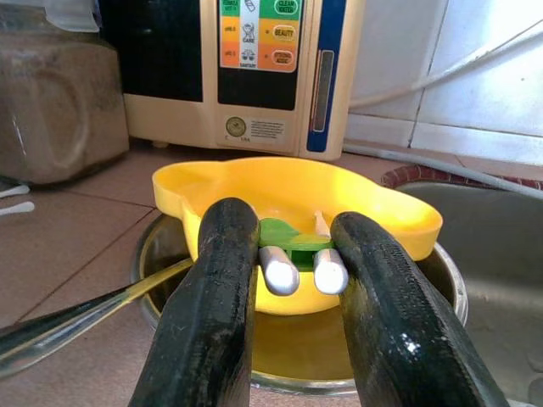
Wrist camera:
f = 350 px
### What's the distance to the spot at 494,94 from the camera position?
42.0 centimetres.

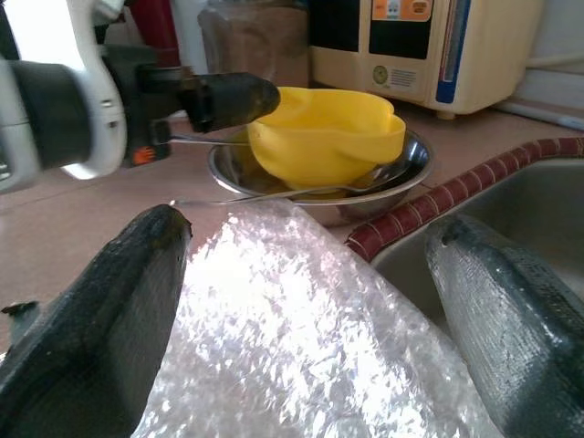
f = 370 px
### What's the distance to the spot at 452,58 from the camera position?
33.4 centimetres.

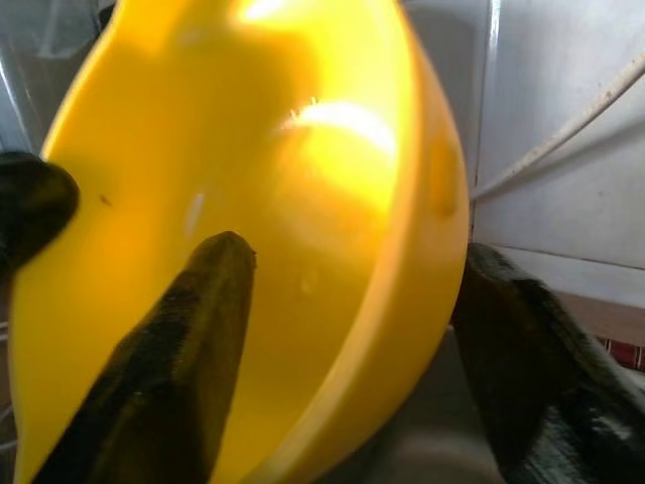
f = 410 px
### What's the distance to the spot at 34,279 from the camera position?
12.7 centimetres.

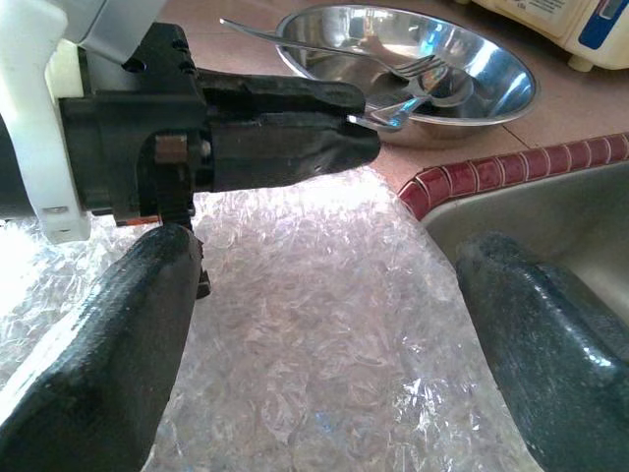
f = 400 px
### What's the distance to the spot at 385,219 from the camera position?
17.1 centimetres.

